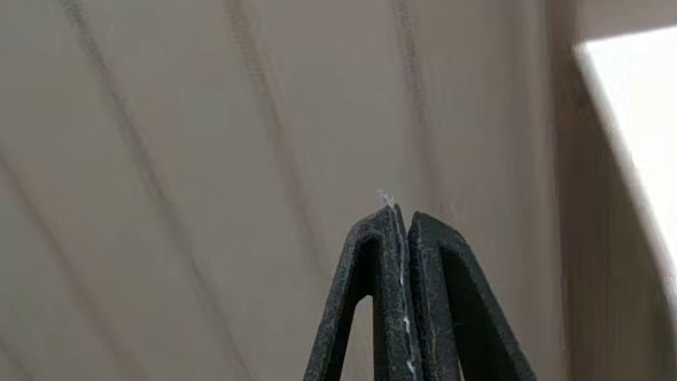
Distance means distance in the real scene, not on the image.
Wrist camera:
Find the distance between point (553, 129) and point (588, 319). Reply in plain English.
Straight line: 17.1cm.
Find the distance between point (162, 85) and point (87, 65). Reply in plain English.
Straight line: 5.8cm.
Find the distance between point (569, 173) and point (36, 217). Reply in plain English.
Straight line: 47.7cm.
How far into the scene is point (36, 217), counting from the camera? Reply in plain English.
I'd estimate 68.6cm.
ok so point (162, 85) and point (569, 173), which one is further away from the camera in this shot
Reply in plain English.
Point (162, 85), by depth.
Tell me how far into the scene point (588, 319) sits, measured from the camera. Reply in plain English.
53.7cm from the camera.
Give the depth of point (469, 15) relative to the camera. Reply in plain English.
Roughly 56.5cm.
